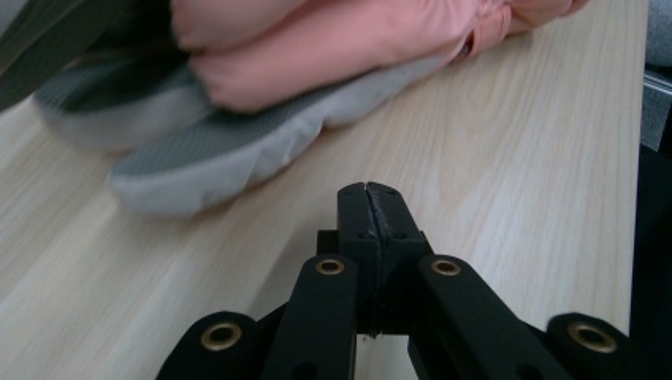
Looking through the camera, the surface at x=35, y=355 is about 101 mm away.
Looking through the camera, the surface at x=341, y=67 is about 113 mm away.
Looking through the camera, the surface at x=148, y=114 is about 113 mm away.
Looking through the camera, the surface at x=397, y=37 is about 117 mm away.
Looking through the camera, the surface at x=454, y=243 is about 126 mm away.
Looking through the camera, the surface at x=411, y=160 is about 139 mm away.
